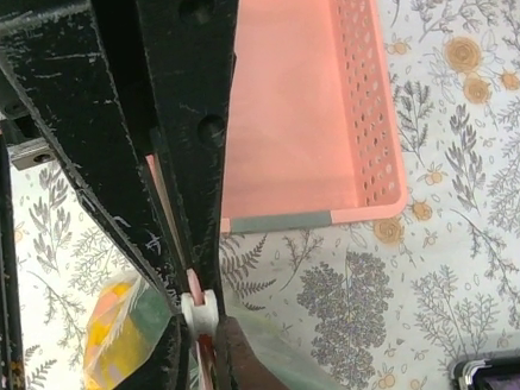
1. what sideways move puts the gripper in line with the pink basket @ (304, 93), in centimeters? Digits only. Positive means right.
9.6
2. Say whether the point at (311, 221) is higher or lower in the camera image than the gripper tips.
higher
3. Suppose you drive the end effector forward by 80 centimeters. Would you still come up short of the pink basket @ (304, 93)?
no
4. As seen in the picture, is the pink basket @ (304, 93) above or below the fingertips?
above
